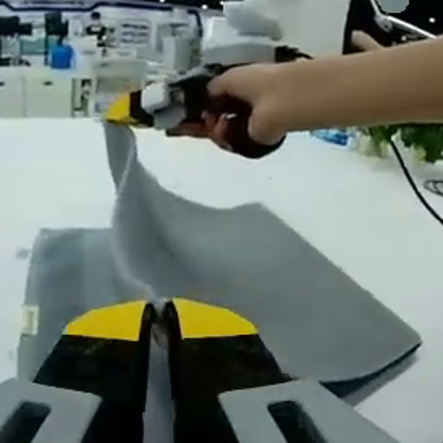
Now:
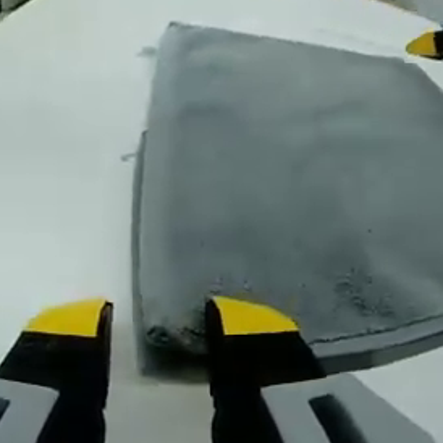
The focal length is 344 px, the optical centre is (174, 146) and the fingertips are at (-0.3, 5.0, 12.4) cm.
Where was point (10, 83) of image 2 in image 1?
out of view
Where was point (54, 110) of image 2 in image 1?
out of view
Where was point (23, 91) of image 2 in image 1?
out of view
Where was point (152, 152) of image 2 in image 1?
[27, 347]
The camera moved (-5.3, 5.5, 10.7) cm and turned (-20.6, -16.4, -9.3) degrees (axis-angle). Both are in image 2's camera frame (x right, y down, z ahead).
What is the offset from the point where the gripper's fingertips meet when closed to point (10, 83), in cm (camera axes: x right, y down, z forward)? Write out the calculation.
In image 1: out of view, so can't triangulate
Depth by eye ≈ 26.5 cm
Right of the camera ≈ -13.9 cm
Down from the camera ≈ -5.3 cm
Offset = (right, down, depth) - fingertips = (-13.9, -5.3, 26.5) - (-0.3, 5.0, 12.4) = (-13.6, -10.3, 14.1) cm
Between the fingers? no
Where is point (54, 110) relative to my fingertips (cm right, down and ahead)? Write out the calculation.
In image 1: out of view, so can't triangulate
Depth by eye ≈ 23.8 cm
Right of the camera ≈ -8.7 cm
Down from the camera ≈ -2.6 cm
Offset = (right, down, depth) - fingertips = (-8.7, -2.6, 23.8) - (-0.3, 5.0, 12.4) = (-8.4, -7.6, 11.4) cm
Between the fingers? no
